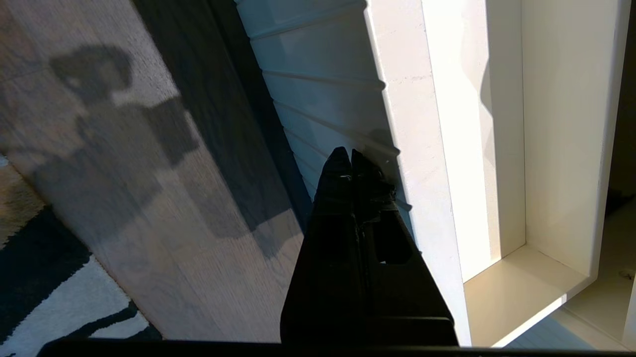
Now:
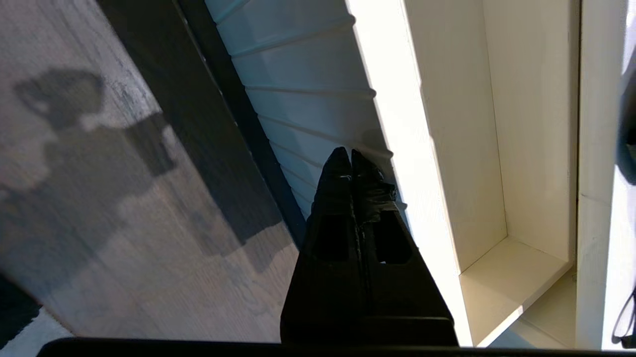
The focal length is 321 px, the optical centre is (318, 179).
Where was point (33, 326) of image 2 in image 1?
[83, 271]
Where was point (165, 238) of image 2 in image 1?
[205, 203]
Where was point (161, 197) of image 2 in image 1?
[206, 162]
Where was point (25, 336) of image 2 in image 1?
[77, 279]
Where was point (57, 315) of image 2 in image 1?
[105, 264]
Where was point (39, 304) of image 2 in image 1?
[90, 252]
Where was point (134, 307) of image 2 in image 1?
[172, 265]
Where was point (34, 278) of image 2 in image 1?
[87, 227]
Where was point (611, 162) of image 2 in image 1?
out of view
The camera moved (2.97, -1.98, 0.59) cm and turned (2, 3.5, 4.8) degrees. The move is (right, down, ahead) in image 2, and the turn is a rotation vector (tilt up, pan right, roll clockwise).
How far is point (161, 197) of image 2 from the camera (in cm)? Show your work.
Match in image 1: (206, 162)
Lens distortion: small
With the camera's turn undone = (206, 162) rotated by (-2, -3.5, -4.8) degrees = (183, 183)
Shift in x = 183 - 161 = 22 px
Pixels from centre = 183 - 318 = -135 px
Depth = (focal length × move right - pixels from centre × move ahead) / shift = (321 × 2.97 - (-135) × 0.59) / 22 = (953.37 - (-79.65)) / 22 = 1033.02 / 22 = 47.0 cm
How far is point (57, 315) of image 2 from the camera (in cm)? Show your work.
Match in image 1: (105, 264)
Lens distortion: small
With the camera's turn undone = (105, 264) rotated by (-2, -3.5, -4.8) degrees = (82, 300)
Shift in x = 82 - 57 = 25 px
Pixels from centre = 82 - 318 = -236 px
Depth = (focal length × move right - pixels from centre × move ahead) / shift = (321 × 2.97 - (-236) × 0.59) / 25 = (953.37 - (-139.24)) / 25 = 1092.61 / 25 = 43.7 cm
